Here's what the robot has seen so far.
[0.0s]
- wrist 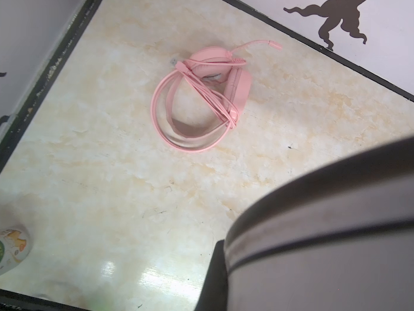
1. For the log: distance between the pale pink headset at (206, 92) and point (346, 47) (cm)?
Approximately 47.7 cm
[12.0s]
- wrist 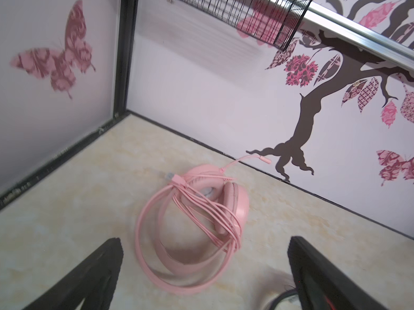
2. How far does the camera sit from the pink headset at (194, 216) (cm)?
Approximately 38.4 cm
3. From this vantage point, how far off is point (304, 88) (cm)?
Approximately 51.0 cm
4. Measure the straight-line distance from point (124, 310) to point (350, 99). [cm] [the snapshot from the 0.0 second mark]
Approximately 71.2 cm
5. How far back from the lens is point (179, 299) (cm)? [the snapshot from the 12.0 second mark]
Approximately 27.4 cm
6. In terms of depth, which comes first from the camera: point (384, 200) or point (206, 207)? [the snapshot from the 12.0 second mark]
Point (206, 207)
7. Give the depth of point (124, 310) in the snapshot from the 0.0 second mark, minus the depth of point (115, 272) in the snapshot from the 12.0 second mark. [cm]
32.7 cm
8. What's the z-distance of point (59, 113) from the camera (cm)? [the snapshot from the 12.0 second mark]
Approximately 38.8 cm
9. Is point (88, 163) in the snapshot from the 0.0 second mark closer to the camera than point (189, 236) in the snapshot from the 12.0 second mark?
No
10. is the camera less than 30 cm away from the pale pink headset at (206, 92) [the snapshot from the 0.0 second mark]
No
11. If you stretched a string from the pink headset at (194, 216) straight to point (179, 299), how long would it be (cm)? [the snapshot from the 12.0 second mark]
Approximately 13.7 cm
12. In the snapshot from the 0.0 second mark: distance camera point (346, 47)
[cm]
Approximately 52.8 cm
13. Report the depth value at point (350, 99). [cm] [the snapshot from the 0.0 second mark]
Approximately 52.0 cm
